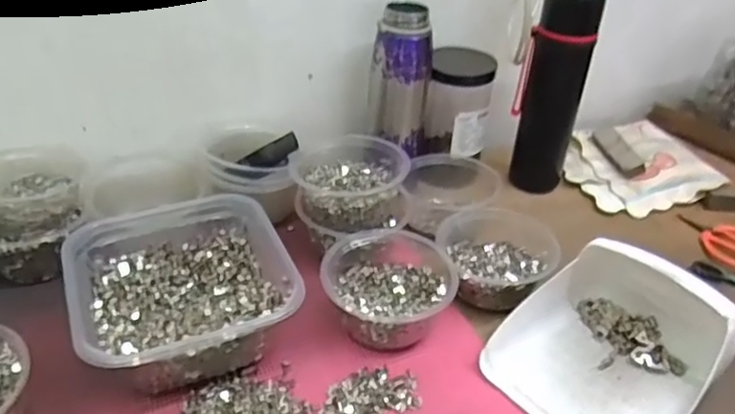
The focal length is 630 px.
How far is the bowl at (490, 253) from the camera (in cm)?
63.6
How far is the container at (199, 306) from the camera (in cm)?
54.7
